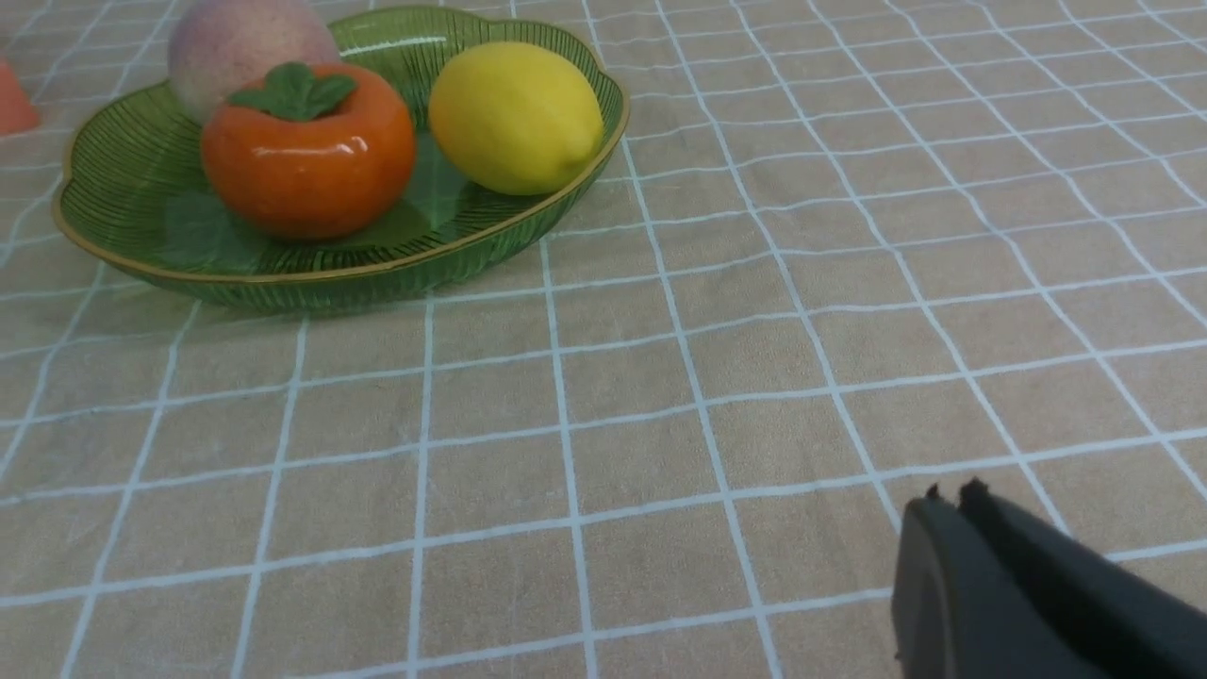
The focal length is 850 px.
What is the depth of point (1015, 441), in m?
0.28
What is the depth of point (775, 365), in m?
0.31
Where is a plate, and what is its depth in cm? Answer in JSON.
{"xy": [122, 190], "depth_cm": 38.6}
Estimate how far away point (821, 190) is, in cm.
39.5
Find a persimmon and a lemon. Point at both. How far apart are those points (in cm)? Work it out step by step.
Persimmon: pixel (308, 157), depth ≈ 33.6 cm
Lemon: pixel (515, 117), depth ≈ 35.2 cm
Difference across the image ≈ 8.1 cm
Depth difference = 35.2 - 33.6 = 1.6 cm
Distance = √(difference across the image² + depth difference²) = √(8.1² + 1.6²) = 8.3 cm
